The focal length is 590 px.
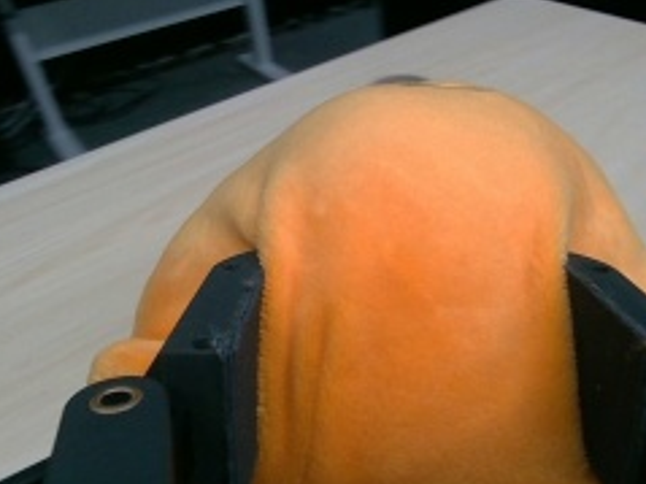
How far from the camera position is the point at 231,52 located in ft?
7.981

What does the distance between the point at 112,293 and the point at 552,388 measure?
0.905 ft

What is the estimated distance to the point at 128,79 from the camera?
2334 mm

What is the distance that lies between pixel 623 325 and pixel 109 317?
27.4cm

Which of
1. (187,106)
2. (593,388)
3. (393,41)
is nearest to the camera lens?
(593,388)

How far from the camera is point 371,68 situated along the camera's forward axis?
51.2 centimetres

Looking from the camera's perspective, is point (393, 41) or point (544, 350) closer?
point (544, 350)

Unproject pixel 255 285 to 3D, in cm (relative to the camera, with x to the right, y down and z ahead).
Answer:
(-1.0, 0.7, 9.0)

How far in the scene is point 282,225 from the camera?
0.315 feet

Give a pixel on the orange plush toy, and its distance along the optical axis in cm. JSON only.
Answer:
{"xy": [420, 285], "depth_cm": 8.7}

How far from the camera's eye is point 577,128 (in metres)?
0.402

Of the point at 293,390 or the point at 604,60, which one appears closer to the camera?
the point at 293,390

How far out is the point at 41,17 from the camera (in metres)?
1.828

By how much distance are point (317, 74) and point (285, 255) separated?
1.450 ft

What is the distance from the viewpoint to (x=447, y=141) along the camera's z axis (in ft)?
0.318

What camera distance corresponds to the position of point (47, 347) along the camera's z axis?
0.292 m

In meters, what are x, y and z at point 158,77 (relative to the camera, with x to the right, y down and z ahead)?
(-0.636, -0.639, 2.328)
